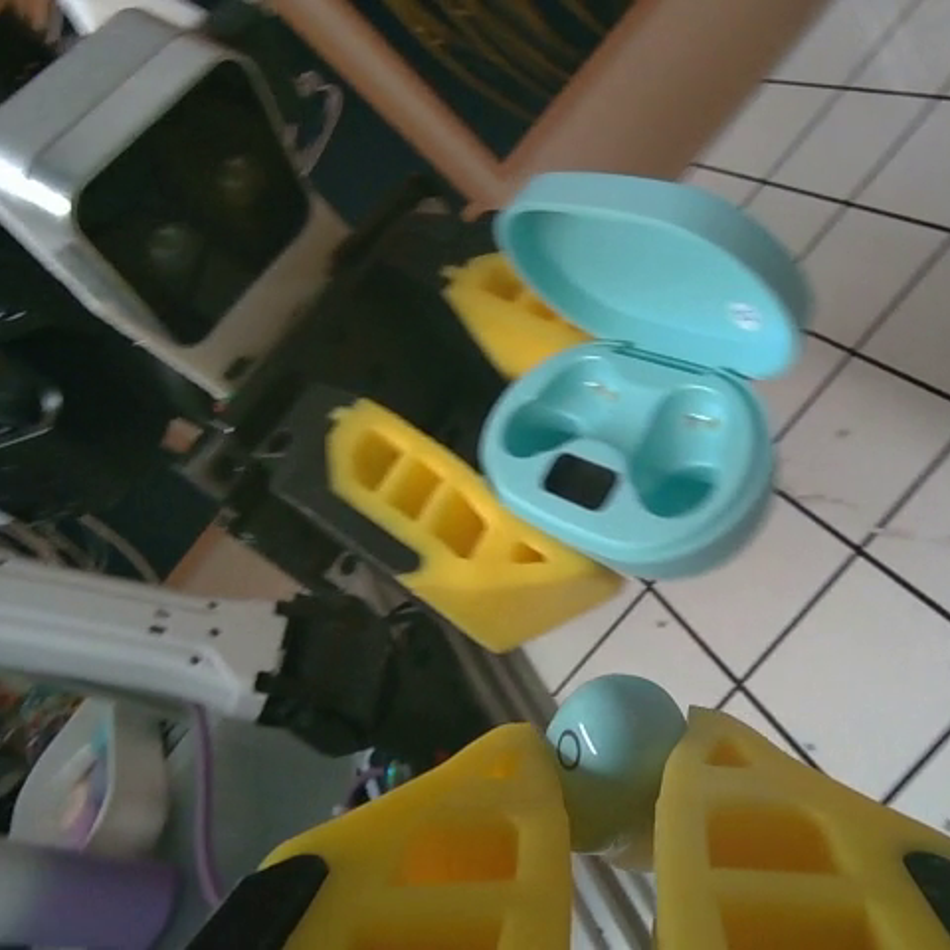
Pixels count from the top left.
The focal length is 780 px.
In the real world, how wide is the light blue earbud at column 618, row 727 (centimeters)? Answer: 1.2 cm
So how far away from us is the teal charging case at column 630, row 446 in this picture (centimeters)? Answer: 14.0 cm
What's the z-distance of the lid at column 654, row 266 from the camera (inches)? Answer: 5.2 in
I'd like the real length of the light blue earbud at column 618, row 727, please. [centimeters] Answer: 1.7 cm
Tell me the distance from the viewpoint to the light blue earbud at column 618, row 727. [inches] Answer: 3.2 in
